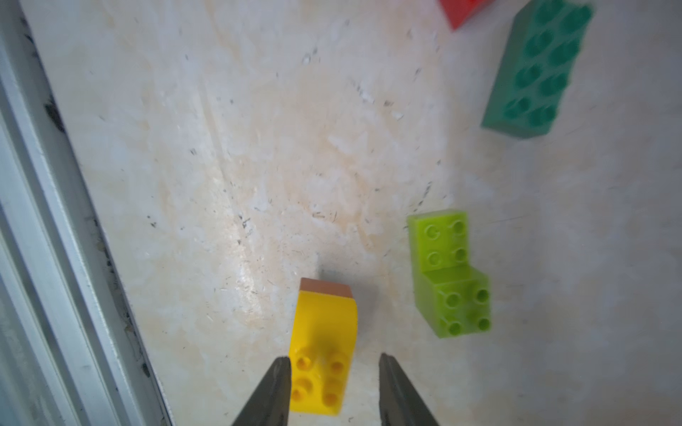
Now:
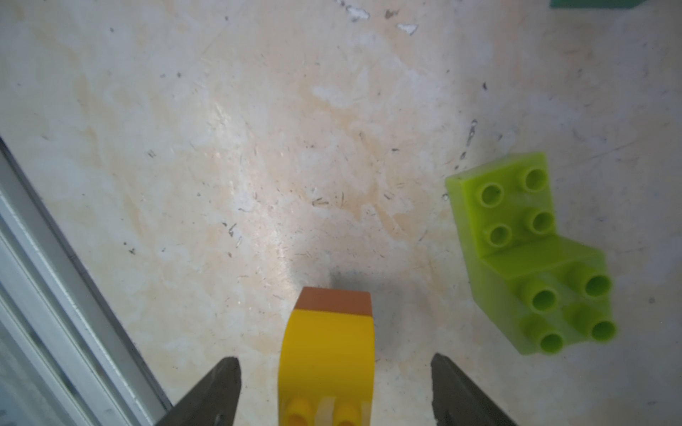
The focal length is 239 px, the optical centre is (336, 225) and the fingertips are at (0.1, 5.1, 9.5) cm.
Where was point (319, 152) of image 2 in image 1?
[325, 180]
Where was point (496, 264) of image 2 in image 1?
[430, 276]
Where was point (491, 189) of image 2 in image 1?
[433, 228]
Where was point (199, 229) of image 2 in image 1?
[218, 217]
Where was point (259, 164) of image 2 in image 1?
[278, 178]
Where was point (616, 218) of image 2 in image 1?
[507, 262]
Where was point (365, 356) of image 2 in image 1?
[351, 325]
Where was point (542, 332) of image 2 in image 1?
[450, 321]
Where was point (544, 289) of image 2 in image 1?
[454, 293]
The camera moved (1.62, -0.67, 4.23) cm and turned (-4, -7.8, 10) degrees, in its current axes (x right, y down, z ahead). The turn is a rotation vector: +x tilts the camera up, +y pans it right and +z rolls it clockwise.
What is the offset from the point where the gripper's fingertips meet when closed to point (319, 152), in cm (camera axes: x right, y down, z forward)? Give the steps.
Same point in image 1: (325, 180)
Lens distortion: small
With the camera's turn undone = (325, 180) rotated by (4, 7.8, -10) degrees = (348, 162)
Shift in x = 348 - 319 = 29 px
Pixels from centre = 348 - 336 = 12 px
Depth = (focal length * move right - pixels from centre * move ahead) / shift = (239 * 1.62 - 12 * 4.23) / 29 = (387.18 - 50.76) / 29 = 336.42 / 29 = 11.6 cm
Right of the camera ~ -0.8 cm
Down from the camera ~ -3.3 cm
From the fingertips = (right, down, depth) - fingertips = (-0.8, -3.3, 11.6) - (0.1, 5.1, 9.5) = (-0.9, -8.4, 2.1) cm
Would the fingertips close on that exact spot? no
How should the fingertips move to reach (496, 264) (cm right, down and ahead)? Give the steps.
Same point in image 1: (430, 276)
Lens distortion: small, but non-square pixels can throw off triangulation
Depth by eye ~ 9.6 cm
Right of the camera ~ 6.4 cm
Down from the camera ~ 1.4 cm
From the fingertips = (right, down, depth) - fingertips = (6.4, 1.4, 9.6) - (0.1, 5.1, 9.5) = (6.3, -3.7, 0.1) cm
Would the fingertips close on that exact spot? no
